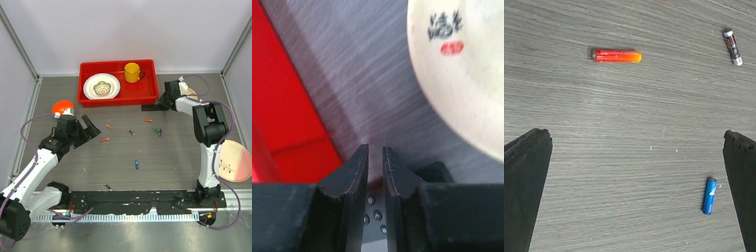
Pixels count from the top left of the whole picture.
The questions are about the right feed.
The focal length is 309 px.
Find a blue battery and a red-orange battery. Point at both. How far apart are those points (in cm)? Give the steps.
Blue battery: at (708, 195), depth ≈ 35.9 cm
Red-orange battery: at (616, 55), depth ≈ 25.6 cm
Difference in the image plane ≈ 17.9 cm
Depth difference = 35.9 - 25.6 = 10.3 cm
Total distance = √(difference in the image plane² + depth difference²) = √(17.9² + 10.3²) = 20.7 cm
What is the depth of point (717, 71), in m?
0.34
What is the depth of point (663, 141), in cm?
31.4
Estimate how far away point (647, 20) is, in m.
0.28
